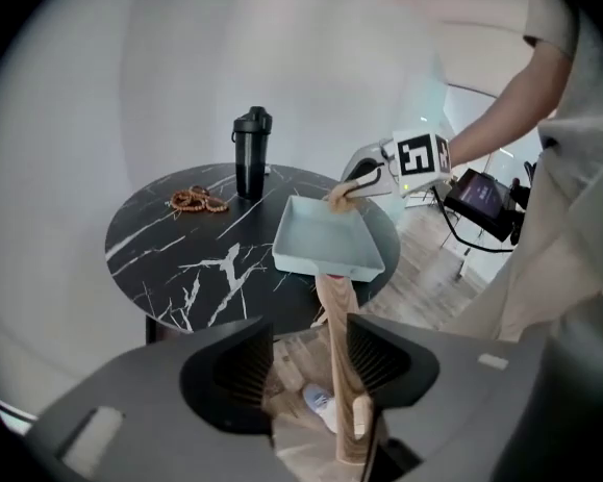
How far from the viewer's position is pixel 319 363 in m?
0.654

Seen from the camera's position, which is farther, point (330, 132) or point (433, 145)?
point (330, 132)

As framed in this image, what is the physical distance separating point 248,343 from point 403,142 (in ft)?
0.900

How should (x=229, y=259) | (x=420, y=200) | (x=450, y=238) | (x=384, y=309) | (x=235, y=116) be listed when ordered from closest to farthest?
1. (x=229, y=259)
2. (x=235, y=116)
3. (x=384, y=309)
4. (x=450, y=238)
5. (x=420, y=200)

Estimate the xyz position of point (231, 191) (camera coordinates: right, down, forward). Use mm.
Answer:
(-202, -144, 423)

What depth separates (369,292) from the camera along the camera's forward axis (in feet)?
0.708

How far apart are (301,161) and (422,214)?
304.2 cm

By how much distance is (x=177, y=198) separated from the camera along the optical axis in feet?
1.051

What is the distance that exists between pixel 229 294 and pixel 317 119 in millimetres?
1179

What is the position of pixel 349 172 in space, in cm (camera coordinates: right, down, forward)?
(9.3, -13.6, 28.4)

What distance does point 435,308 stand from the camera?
1.023 m

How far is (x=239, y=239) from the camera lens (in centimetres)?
26.2

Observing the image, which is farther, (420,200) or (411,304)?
(420,200)

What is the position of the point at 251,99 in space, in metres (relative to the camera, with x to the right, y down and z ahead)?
(-0.288, -0.786, 0.673)

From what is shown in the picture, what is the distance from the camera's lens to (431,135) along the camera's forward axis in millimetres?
137

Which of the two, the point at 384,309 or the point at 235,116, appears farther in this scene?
the point at 384,309

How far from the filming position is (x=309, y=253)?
0.269 metres

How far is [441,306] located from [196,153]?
2137 millimetres

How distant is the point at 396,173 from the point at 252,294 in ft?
0.914

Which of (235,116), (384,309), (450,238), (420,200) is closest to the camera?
(235,116)

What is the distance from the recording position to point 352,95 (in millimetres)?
883

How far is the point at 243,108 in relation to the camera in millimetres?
688

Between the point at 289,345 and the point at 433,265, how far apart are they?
5.857 feet
